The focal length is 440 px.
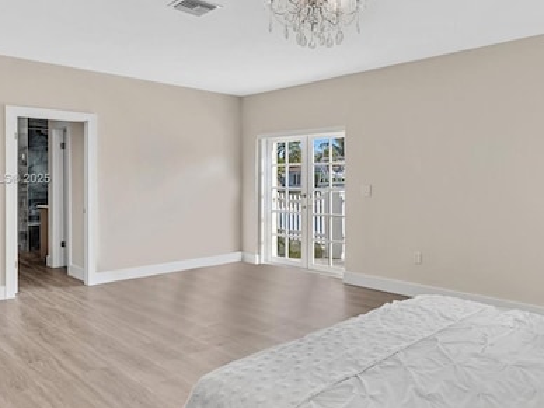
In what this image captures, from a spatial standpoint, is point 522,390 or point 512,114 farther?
point 512,114

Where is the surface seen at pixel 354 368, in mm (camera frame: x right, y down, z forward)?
(330, 642, 1742)

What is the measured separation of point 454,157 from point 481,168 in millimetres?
313

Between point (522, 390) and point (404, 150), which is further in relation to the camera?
point (404, 150)

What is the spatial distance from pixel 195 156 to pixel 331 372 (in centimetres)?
531

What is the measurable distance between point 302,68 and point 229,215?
283 centimetres

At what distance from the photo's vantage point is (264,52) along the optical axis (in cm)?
461

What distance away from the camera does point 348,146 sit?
218 inches

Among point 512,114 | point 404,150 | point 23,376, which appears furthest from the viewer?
point 404,150

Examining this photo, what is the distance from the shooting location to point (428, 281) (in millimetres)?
4732

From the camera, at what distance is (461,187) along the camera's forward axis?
14.5 ft

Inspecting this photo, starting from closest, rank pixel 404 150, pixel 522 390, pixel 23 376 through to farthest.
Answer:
pixel 522 390
pixel 23 376
pixel 404 150

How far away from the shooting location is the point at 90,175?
5721 millimetres

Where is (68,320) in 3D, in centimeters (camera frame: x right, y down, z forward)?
(-187, 107, 440)

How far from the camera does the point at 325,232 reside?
6179mm

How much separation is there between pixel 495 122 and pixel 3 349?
4.70m

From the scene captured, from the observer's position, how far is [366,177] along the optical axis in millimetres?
5351

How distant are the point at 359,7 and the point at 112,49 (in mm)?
2705

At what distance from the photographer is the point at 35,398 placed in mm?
2901

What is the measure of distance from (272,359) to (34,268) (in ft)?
20.1

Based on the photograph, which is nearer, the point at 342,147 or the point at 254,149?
the point at 342,147

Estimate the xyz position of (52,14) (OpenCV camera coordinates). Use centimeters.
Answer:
(-176, -154, 369)

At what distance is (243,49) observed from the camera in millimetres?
4522
